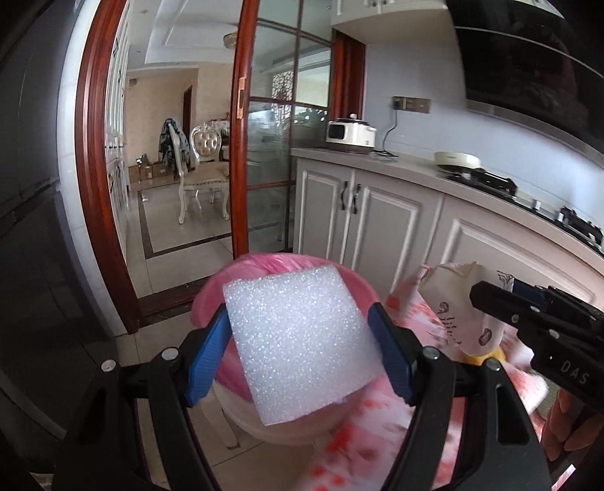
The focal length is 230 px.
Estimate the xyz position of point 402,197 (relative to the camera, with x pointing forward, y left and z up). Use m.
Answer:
(0.760, -0.360, 0.181)

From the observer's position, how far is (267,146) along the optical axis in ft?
3.954

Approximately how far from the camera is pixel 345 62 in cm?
117.8

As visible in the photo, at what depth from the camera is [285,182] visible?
137.4 centimetres

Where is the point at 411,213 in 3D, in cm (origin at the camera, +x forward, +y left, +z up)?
(75.0, -38.7, 12.2)

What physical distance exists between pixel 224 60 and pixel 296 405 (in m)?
5.076

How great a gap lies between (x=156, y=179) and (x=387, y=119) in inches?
178.66

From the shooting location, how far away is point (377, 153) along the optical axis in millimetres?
1244

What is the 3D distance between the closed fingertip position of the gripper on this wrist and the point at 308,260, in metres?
0.263

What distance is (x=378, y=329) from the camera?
9.9cm

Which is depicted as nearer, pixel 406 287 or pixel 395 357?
pixel 395 357

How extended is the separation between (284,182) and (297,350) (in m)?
1.359

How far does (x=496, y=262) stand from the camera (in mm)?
533

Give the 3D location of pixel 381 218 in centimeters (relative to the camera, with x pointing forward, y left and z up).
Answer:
(85.9, -30.8, 11.7)

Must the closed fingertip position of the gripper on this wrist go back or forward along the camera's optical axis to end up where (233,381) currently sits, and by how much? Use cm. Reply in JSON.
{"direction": "forward", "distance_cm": 8.5}

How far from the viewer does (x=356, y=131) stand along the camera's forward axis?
1073 millimetres

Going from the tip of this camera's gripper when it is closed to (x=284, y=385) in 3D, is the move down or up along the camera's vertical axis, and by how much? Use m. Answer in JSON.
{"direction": "down", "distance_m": 0.018}

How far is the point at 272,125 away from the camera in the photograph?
1164 millimetres

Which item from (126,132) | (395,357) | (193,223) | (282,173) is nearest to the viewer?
(395,357)

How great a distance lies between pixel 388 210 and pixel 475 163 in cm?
45.6

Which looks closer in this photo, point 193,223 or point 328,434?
point 328,434

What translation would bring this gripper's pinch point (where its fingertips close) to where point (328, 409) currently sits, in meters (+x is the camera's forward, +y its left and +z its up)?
(0.104, -0.033, -0.161)

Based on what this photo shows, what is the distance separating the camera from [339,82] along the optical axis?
1.231 m

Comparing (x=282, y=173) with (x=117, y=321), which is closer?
(x=117, y=321)

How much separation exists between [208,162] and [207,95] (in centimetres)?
194.6

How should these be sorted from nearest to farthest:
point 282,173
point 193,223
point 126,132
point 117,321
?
point 117,321, point 282,173, point 193,223, point 126,132

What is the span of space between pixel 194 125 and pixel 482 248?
4797mm
